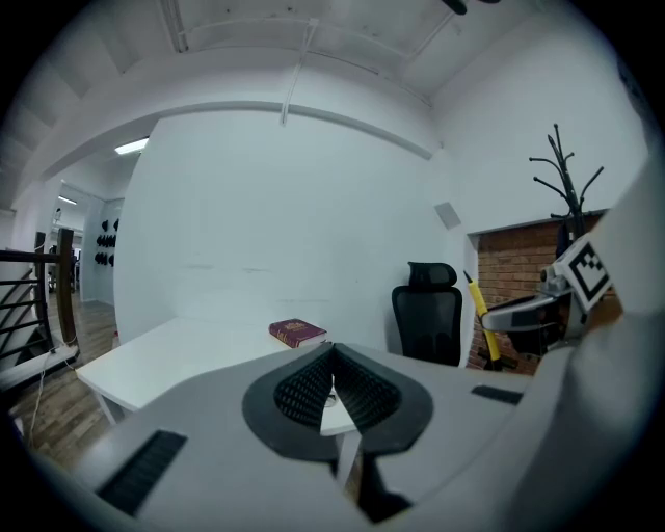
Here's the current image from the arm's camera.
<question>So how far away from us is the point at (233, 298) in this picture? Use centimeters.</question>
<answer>72.2 cm</answer>
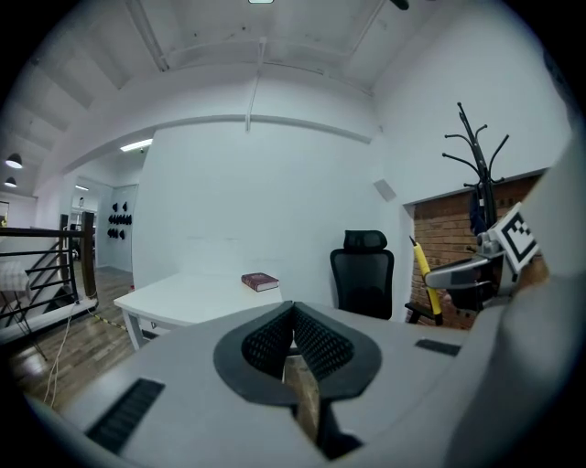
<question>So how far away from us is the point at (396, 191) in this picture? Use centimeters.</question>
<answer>111.8 cm</answer>
